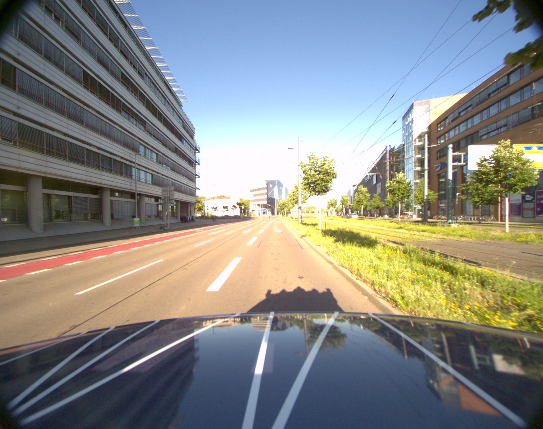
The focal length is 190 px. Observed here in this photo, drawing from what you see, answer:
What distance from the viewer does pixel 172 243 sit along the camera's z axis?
12.0 meters

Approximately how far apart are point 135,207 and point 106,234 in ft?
24.9

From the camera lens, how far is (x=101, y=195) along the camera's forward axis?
18.7m

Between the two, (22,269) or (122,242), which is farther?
(122,242)

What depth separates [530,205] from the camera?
84.9 feet

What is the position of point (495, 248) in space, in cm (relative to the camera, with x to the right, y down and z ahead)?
(1055, 151, 904)

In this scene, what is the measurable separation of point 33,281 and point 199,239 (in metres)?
8.14

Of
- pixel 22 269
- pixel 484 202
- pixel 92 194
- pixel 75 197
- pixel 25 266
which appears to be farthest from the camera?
pixel 484 202

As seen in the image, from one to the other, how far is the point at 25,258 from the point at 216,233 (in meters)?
10.6

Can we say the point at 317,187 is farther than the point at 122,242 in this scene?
No

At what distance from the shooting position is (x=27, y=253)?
9.59m

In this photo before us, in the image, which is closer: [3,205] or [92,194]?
[3,205]

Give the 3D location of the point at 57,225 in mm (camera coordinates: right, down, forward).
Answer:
(-16471, 666, 14619)

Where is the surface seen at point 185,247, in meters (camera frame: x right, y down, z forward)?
(-4.74, 1.66, 10.40)

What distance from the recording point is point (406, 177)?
76.1ft

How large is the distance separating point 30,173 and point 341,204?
46884 millimetres

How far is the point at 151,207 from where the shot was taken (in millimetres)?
27790

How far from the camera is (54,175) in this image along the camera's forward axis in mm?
13393

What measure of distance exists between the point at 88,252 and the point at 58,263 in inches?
101

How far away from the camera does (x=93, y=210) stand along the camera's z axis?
17920 mm

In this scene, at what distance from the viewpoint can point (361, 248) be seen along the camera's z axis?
7948mm

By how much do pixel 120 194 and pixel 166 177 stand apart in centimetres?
910

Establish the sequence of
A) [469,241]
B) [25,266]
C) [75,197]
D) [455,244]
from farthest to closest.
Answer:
[75,197]
[469,241]
[455,244]
[25,266]
